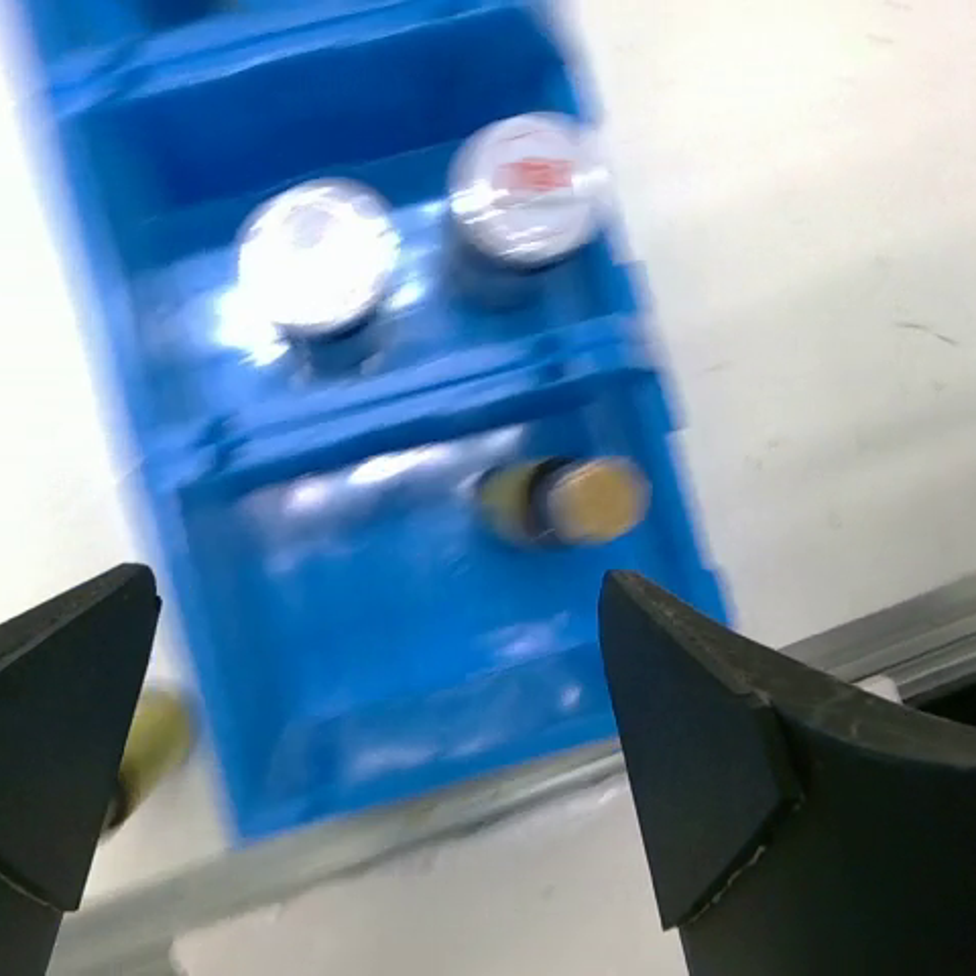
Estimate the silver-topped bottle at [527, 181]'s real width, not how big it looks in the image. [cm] 6.2
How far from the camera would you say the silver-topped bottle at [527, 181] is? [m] 0.328
